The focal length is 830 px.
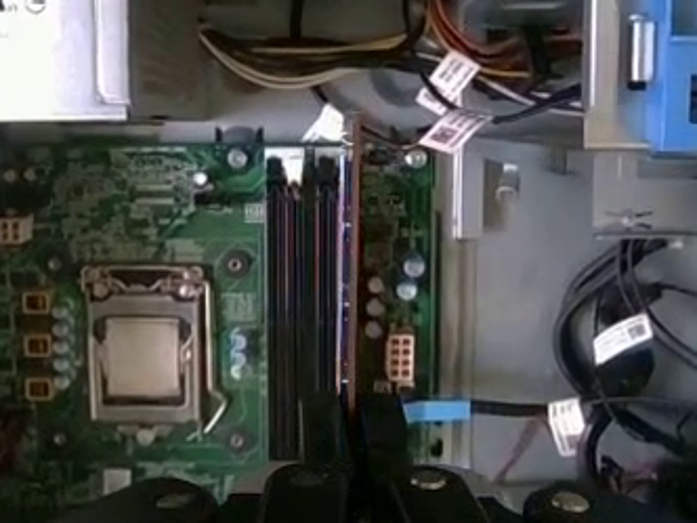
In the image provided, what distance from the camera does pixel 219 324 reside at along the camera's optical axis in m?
0.345

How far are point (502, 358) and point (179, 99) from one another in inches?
7.38

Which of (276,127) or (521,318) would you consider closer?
(276,127)

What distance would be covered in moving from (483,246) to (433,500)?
25.2 cm

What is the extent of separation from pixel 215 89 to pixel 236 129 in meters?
0.019

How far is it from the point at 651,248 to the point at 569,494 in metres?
0.265

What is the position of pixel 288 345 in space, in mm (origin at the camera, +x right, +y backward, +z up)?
(-25, -342, -34)

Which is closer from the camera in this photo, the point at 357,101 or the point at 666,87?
the point at 666,87

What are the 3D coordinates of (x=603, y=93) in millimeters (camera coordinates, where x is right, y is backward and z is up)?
(57, -189, 38)

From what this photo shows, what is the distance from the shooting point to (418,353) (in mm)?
350

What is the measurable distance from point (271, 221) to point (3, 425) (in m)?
0.145

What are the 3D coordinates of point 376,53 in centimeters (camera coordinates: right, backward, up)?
(1.1, -33.1, 8.4)

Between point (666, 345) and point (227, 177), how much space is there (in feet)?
0.620

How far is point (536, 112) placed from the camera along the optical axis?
0.322 m

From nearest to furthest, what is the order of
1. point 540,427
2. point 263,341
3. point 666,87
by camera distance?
point 666,87, point 263,341, point 540,427

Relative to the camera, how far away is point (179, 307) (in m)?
0.339

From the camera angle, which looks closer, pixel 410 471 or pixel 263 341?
pixel 410 471

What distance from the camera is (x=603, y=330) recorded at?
1.163 feet

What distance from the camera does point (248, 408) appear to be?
35.2 centimetres

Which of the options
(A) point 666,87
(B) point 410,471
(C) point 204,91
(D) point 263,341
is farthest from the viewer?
(D) point 263,341

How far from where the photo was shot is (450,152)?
0.341 m

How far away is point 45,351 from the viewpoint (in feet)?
1.105

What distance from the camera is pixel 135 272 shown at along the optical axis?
0.337 metres
